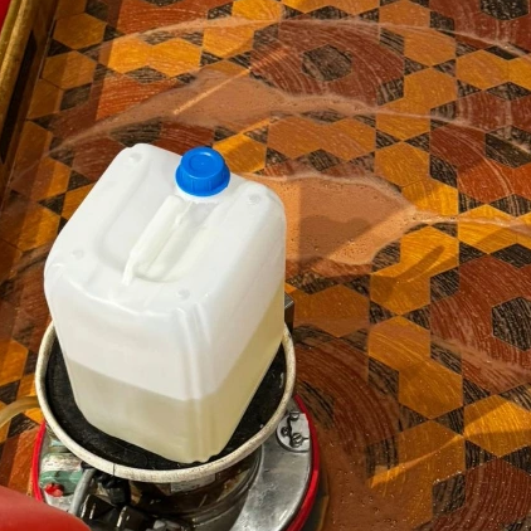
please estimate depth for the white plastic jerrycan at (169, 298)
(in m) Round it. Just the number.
1.4
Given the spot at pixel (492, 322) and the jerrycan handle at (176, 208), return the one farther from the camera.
spot at pixel (492, 322)
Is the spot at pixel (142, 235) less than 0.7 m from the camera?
No.
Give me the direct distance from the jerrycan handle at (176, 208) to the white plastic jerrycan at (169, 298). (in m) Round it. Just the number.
0.1
